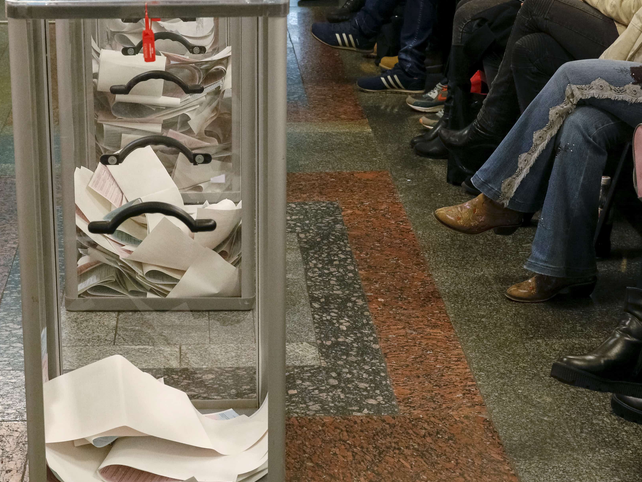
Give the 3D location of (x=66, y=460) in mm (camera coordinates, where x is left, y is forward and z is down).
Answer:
(469, 1790, 403)

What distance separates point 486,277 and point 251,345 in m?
1.07

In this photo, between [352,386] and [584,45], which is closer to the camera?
[352,386]

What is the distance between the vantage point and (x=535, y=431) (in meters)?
2.11

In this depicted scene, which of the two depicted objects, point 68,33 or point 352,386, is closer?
point 68,33

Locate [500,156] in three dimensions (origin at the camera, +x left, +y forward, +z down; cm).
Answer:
(-52, 279, -24)

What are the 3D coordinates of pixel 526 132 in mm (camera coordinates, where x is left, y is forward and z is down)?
(-576, 2698, -305)

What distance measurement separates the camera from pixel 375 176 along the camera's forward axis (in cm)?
352

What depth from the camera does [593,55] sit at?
2.87 meters

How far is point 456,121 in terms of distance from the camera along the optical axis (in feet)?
11.4

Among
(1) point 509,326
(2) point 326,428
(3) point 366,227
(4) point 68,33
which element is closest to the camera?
(4) point 68,33

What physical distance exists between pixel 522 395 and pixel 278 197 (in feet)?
3.02

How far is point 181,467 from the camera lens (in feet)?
5.94

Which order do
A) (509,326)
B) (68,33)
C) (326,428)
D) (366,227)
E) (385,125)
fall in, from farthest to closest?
1. (385,125)
2. (366,227)
3. (509,326)
4. (326,428)
5. (68,33)

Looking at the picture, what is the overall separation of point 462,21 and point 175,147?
182 centimetres

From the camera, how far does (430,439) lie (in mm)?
2078

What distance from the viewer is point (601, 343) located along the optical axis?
7.14 ft

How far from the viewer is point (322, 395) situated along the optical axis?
2.23 m

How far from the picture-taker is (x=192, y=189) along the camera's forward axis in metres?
1.90

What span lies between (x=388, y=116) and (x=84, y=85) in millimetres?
2397

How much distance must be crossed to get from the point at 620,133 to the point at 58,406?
1.59 metres

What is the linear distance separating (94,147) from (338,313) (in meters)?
0.92

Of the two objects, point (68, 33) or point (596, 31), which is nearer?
point (68, 33)
